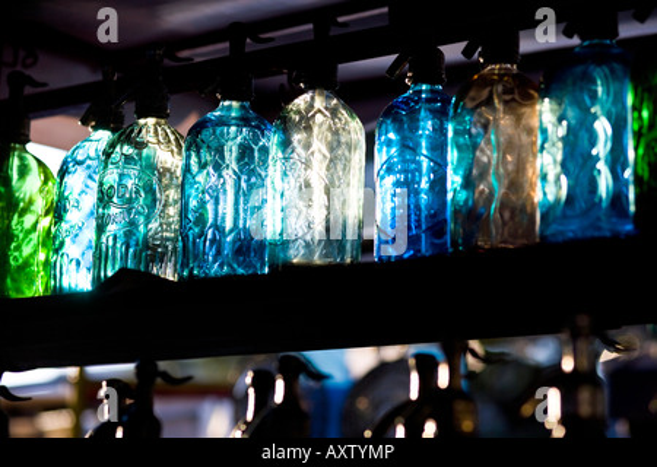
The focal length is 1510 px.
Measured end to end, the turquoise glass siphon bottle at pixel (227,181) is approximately 0.30 m.
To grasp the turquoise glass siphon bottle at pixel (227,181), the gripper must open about 0.10 m.
